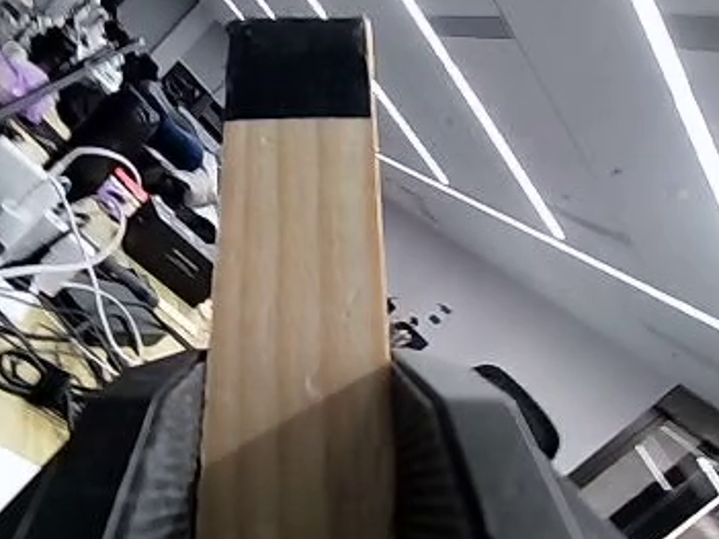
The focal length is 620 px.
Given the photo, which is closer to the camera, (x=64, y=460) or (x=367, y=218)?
(x=64, y=460)

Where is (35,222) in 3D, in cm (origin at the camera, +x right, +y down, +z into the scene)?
(-30.9, -4.6, 57.6)

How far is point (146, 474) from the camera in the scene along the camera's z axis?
0.201ft

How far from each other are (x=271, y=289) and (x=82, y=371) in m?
0.55

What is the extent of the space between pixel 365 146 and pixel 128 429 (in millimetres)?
64

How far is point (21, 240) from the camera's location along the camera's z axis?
0.57 m

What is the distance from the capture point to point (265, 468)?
8.2cm

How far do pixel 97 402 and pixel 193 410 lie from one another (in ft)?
0.05

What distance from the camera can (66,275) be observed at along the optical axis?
59.9cm

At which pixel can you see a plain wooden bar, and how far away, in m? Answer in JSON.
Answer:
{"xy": [293, 460], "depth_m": 0.083}

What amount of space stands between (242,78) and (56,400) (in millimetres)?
470

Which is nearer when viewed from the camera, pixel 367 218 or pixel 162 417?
pixel 162 417

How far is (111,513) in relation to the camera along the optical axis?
5.5 cm

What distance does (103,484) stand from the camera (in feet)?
0.19

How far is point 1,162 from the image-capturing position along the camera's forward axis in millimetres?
591

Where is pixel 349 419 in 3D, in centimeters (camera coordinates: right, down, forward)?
(-0.1, 2.1, 8.6)

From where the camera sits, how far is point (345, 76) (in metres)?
0.12
